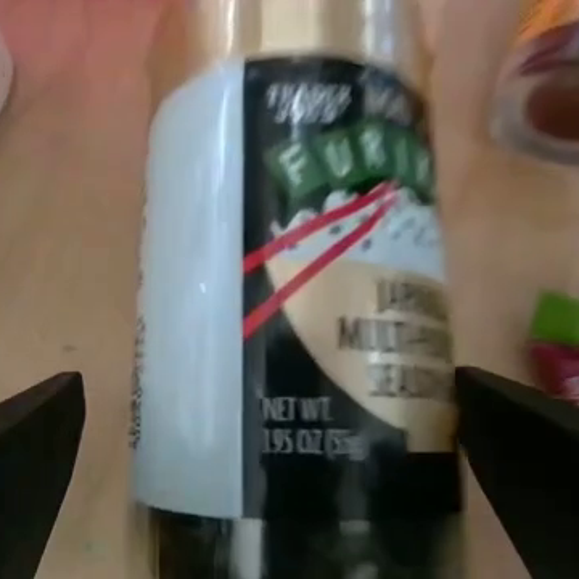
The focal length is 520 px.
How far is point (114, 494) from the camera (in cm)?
12.5
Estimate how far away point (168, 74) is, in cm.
9.7
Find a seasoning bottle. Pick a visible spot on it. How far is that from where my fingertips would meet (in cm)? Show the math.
Where the fingertips would meet: at (263, 385), depth ≈ 11.0 cm
Seasoning bottle: at (295, 460), depth ≈ 6.8 cm
Forward = object depth − fingertip depth = 6.8 − 11.0 = -4.2 cm
Right of the fingertips ≈ 0.0 cm
Down from the fingertips ≈ 0.3 cm
Straight-line distance = √(forward² + right² + down²) = √((-4.2)² + 0.0² + 0.3²) = 4.2 cm
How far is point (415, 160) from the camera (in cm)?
8.6
